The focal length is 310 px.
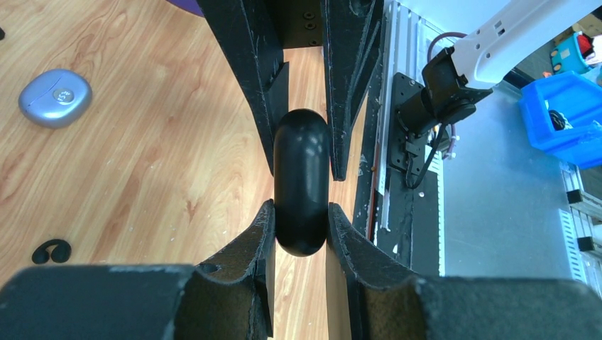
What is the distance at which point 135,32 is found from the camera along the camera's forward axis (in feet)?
1.246

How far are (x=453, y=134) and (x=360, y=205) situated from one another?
262mm

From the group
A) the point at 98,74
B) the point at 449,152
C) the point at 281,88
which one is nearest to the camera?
the point at 281,88

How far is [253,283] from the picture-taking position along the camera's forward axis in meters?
0.064

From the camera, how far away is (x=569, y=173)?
729 mm

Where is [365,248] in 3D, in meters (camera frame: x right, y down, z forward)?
(0.017, 0.022, 0.091)

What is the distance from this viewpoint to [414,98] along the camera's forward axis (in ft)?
1.619

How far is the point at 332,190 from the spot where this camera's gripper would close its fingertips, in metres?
0.277

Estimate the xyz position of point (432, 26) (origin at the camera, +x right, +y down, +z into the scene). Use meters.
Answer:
(0.287, -0.334, 0.694)

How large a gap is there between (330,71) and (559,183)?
80.7 cm

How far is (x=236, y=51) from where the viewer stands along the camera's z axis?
125mm

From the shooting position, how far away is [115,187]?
31.1cm

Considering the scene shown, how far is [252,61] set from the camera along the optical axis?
0.126m

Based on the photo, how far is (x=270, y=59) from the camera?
0.482 ft

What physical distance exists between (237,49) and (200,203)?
0.824ft

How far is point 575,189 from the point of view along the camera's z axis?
2.261ft

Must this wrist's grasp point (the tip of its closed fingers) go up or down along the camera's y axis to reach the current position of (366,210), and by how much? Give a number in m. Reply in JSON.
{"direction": "down", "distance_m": 0.038}

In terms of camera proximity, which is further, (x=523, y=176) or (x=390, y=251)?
(x=523, y=176)

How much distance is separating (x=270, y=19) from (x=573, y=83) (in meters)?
0.832

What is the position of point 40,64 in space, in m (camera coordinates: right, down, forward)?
(-0.281, -0.115, 0.321)

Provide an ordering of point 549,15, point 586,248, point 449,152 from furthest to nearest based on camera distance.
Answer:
1. point 586,248
2. point 449,152
3. point 549,15

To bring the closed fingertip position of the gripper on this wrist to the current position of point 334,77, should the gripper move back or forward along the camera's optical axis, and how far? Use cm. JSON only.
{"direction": "back", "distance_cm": 2.5}

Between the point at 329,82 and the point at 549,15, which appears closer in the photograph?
the point at 329,82

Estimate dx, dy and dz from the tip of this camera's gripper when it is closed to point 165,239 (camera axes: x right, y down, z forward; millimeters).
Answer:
(-144, 51, 166)

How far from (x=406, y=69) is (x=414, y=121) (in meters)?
0.155

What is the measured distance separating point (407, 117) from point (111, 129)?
41.8cm

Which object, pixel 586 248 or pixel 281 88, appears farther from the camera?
pixel 586 248
